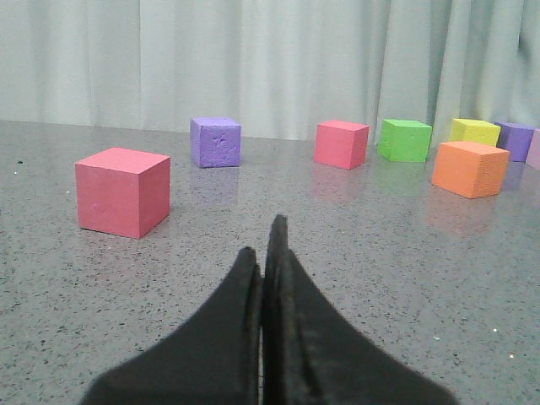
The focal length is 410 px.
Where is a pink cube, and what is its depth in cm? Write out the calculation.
Position in the image: (122, 183)
Endpoints: (78, 193), (169, 193)
Size in pixels = 169 − 78 = 91 px
Actual size ≈ 7.9 cm
Distance = focal length × actual size / size in pixels = 410 × 7.9 / 91 = 35.6 cm
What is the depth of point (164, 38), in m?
0.730
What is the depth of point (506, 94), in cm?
76.8
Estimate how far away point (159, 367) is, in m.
0.061
